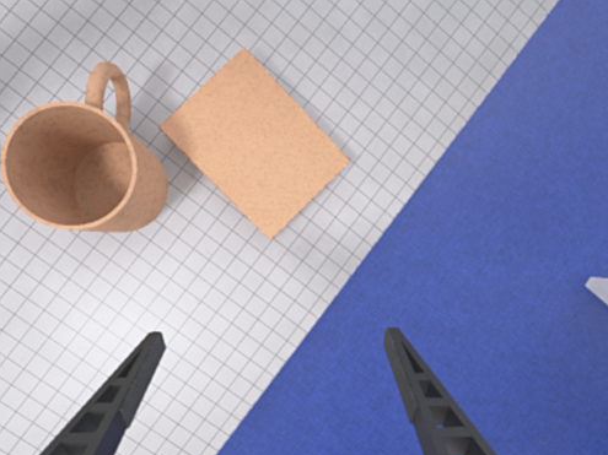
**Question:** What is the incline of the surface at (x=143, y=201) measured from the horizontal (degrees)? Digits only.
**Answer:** 90

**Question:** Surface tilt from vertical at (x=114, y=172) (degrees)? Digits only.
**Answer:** 90

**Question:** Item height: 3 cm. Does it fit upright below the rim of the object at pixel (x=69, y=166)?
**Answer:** yes

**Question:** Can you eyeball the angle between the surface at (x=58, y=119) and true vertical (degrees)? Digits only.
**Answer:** 0

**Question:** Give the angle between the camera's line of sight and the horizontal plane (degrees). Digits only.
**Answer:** 82

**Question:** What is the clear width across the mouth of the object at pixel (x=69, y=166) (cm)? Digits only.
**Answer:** 7

